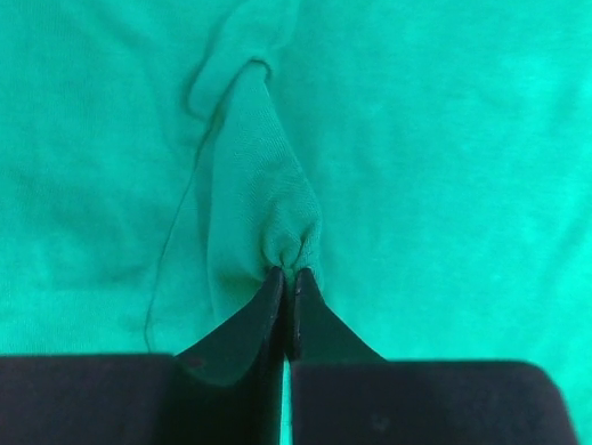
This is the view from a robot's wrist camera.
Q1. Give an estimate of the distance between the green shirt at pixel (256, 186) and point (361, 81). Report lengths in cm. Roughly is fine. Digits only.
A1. 5

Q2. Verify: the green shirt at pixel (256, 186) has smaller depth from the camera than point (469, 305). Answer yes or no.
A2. Yes.

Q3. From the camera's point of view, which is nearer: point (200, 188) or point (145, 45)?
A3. point (145, 45)

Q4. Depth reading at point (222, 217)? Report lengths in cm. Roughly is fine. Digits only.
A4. 16

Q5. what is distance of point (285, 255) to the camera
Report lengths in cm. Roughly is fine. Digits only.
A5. 16

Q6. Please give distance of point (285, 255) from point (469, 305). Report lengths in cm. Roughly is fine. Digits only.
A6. 10

